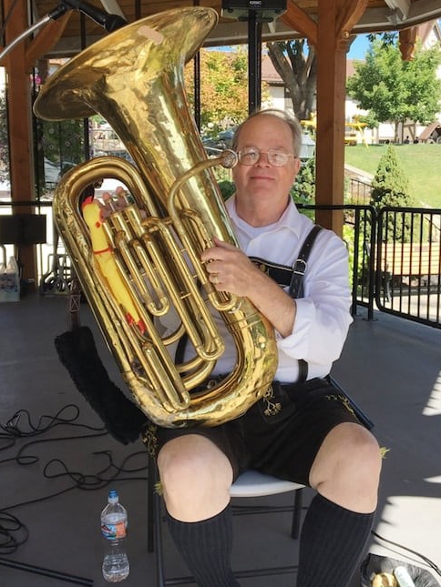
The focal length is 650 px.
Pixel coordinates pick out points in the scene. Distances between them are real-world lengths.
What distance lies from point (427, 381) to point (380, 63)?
26.3 m

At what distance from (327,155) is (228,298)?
14.2 feet

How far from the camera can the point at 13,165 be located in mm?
6514

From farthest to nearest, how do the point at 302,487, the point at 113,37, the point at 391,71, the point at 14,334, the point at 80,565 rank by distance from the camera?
the point at 391,71
the point at 14,334
the point at 80,565
the point at 302,487
the point at 113,37

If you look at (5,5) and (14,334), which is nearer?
(14,334)

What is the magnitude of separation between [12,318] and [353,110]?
30948mm

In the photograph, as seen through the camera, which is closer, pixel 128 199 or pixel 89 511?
pixel 128 199

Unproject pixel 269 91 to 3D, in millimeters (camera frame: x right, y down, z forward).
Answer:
(1842, -7639, 24355)

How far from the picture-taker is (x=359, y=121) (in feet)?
96.9

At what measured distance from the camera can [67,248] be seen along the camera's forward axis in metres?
1.49

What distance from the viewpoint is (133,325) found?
1445mm

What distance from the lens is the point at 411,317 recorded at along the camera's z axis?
511 centimetres

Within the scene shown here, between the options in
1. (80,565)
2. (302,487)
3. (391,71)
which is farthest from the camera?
(391,71)

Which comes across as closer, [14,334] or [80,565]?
[80,565]

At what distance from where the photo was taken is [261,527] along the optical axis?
2.21 metres

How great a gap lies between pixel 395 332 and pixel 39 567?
3431 mm

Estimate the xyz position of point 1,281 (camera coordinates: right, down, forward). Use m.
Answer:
(-2.04, -0.11, 6.11)

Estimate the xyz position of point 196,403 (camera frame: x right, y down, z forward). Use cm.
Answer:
(-5, 25, 147)

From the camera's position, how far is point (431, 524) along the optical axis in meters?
2.19

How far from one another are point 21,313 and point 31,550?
371 centimetres

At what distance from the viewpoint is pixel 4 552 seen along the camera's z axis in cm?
207

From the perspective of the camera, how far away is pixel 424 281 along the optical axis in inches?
340

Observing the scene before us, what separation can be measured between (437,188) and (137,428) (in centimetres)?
1904
